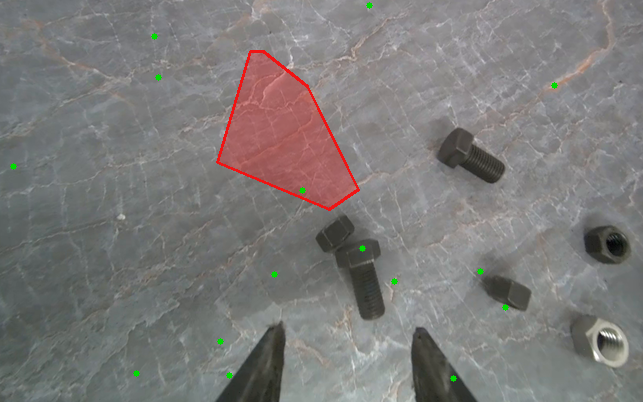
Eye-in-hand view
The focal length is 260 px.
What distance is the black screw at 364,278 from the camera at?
About 14.9 centimetres.
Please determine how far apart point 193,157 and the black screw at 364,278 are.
About 13.5 centimetres.
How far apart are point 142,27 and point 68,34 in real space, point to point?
About 5.1 centimetres.
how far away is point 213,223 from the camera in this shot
About 17.7 centimetres.
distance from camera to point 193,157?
About 18.6 centimetres.
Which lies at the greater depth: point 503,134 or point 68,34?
Point 68,34.
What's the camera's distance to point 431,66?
About 19.3 centimetres.
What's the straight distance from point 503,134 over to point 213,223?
About 21.3 centimetres.
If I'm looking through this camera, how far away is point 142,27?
About 20.8 centimetres.
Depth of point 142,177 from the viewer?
About 18.5 centimetres.
